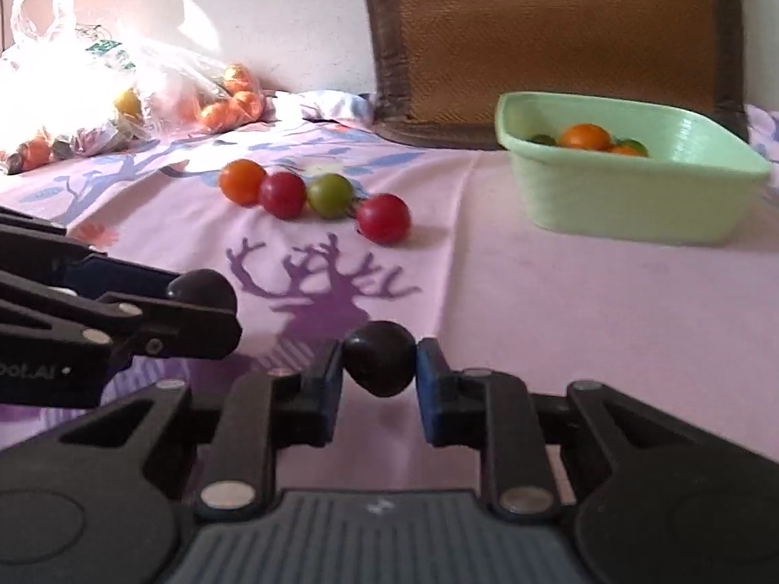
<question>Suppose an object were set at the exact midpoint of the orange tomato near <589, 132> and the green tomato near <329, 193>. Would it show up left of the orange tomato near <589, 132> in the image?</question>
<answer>yes</answer>
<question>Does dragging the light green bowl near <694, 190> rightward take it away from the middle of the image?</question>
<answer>yes</answer>
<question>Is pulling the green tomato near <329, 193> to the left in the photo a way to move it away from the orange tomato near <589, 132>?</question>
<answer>yes</answer>
